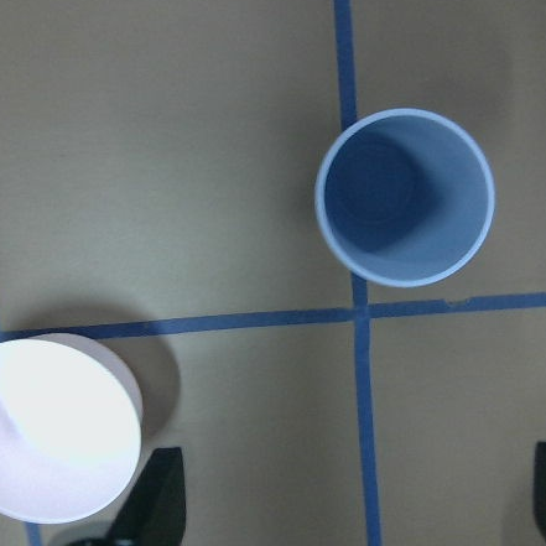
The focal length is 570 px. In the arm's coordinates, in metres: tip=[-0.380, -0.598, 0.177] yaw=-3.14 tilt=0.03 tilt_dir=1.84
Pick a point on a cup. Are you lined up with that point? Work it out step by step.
Cup: at (404, 186)
Spot straight below the gripper: (329, 294)
Offset right in the picture ≈ 0.046 m
Offset up in the picture ≈ 0.068 m
Picture right, in the arm's axes = (cos(yaw), sin(yaw)) = (cos(-3.14), sin(-3.14)) = (-1.000, -0.002)
Picture up, in the arm's axes = (-sin(yaw), cos(yaw)) = (0.002, -1.000)
Move = offset right * picture right + offset up * picture up = 0.046 * (-1.000, -0.002) + 0.068 * (0.002, -1.000) = (-0.046, -0.068) m
New position = tip + move = (-0.380, -0.598) + (-0.046, -0.068) = (-0.426, -0.666) m
Length of the move = sqrt((-0.046)^2 + (-0.068)^2) = 0.082 m
Lined up (within 0.02 m)? 0.082 >= 0.02, so no
